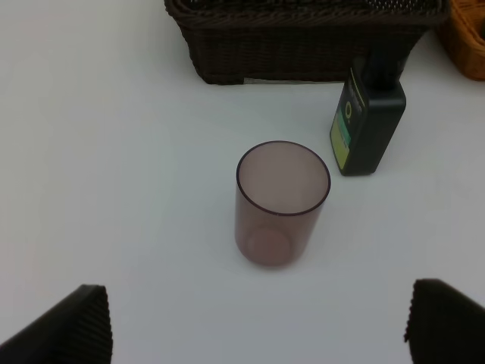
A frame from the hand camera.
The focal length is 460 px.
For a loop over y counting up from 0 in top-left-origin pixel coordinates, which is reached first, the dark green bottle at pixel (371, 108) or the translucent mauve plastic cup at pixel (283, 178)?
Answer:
The dark green bottle.
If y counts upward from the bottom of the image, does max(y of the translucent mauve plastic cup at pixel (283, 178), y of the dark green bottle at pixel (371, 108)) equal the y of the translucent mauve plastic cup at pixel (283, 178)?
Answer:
No.
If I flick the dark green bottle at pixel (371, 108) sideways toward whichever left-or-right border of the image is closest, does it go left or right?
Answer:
Right.
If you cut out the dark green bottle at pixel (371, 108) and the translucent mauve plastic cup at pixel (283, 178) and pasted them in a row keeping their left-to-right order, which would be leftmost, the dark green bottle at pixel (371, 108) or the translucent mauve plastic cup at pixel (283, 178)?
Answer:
The translucent mauve plastic cup.
